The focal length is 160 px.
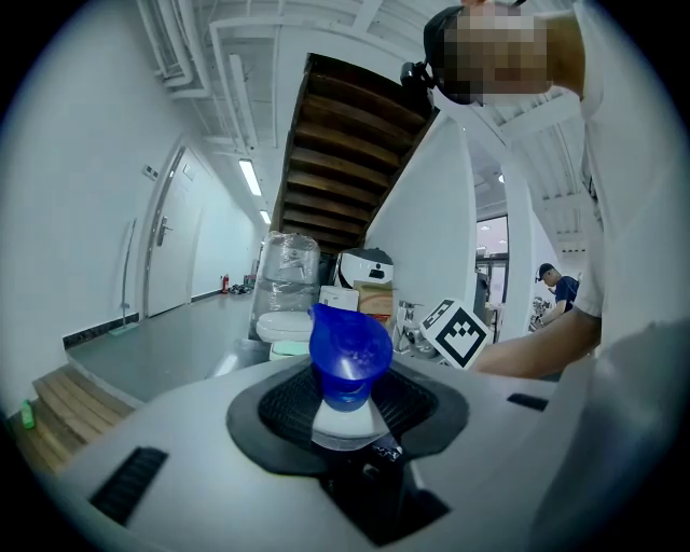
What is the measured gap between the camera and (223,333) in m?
1.529

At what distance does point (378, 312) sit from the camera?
1.238 meters

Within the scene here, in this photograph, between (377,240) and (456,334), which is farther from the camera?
(377,240)

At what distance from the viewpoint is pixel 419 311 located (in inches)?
52.59

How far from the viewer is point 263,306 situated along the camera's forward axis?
4.160 feet

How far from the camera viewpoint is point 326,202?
2007mm

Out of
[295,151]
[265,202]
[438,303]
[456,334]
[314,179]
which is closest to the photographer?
[456,334]

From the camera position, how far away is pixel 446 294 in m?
1.095

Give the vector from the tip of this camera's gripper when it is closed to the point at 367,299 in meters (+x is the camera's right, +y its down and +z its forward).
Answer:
(0.160, 0.131, 1.111)

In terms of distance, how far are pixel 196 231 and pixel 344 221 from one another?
7.595ft

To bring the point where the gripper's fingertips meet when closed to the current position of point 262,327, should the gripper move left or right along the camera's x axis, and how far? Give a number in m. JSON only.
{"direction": "left", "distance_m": 0.521}

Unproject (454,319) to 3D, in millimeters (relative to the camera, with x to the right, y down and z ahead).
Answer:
(126, 52, 163)

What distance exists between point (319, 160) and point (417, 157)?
3.693 feet

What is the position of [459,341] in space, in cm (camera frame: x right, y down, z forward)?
(13.0, 7.5, 15.5)

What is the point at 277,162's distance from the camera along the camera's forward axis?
2328 mm

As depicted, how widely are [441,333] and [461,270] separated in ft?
3.622

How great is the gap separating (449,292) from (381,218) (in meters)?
1.549

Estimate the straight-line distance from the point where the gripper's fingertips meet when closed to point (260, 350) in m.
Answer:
0.366

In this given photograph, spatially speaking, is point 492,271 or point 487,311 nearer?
point 487,311

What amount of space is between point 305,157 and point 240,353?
1.836m

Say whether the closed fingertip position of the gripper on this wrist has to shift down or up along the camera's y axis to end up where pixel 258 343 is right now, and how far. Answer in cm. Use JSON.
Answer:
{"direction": "down", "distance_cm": 13.6}

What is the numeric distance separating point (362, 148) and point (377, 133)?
218 mm

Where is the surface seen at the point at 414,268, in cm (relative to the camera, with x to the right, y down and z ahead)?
(66.4, -5.8, 148.3)

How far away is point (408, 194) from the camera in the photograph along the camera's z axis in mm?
1706

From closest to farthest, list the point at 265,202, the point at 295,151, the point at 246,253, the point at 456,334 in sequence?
the point at 456,334, the point at 295,151, the point at 265,202, the point at 246,253

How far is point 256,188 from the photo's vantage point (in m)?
2.735
